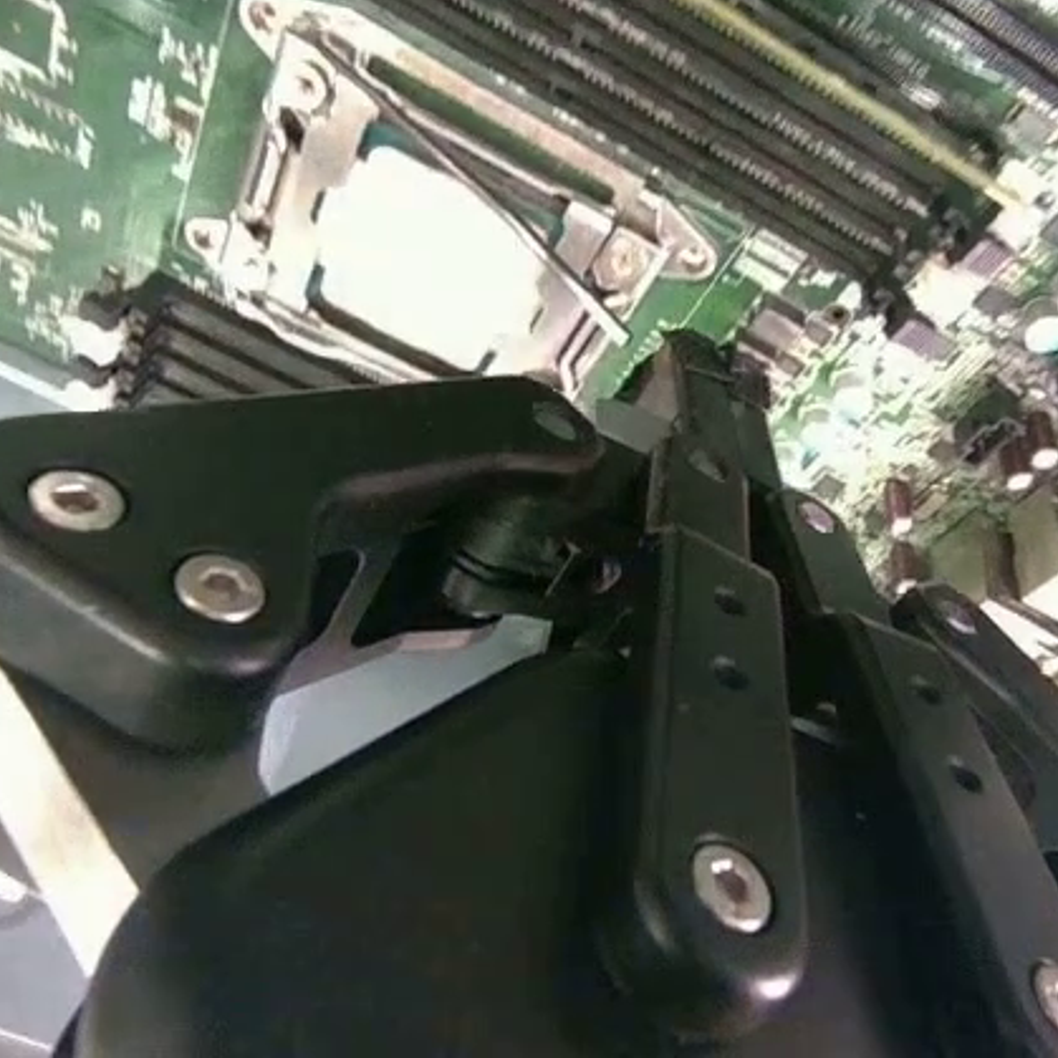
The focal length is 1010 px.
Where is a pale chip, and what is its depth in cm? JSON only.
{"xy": [420, 248], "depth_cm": 20.6}
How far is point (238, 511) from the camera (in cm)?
7.7
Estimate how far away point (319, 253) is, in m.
0.21
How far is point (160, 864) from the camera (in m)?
0.06
